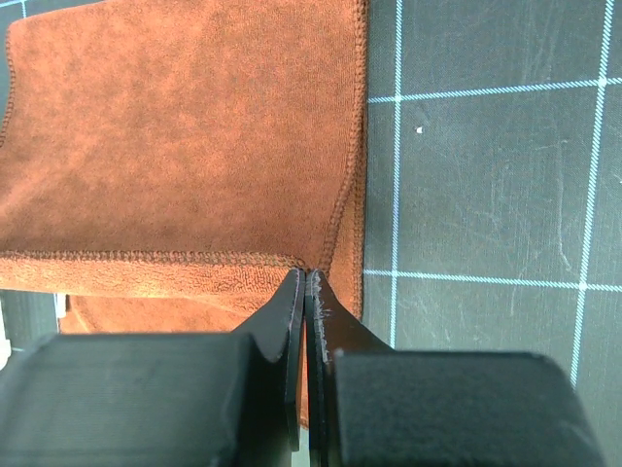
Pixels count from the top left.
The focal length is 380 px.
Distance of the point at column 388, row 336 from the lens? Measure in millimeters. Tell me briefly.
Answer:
The distance from the camera to the point at column 388, row 336 is 253 mm.
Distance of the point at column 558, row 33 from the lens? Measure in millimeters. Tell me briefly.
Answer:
The distance from the camera to the point at column 558, row 33 is 198 mm.
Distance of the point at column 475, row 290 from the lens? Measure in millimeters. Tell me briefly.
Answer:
The distance from the camera to the point at column 475, row 290 is 230 mm.
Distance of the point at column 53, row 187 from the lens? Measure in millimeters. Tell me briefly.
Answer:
The distance from the camera to the point at column 53, row 187 is 279 mm.
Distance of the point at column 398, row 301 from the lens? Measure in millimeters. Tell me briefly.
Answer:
The distance from the camera to the point at column 398, row 301 is 247 mm.
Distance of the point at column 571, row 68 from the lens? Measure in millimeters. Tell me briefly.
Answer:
The distance from the camera to the point at column 571, row 68 is 198 mm.
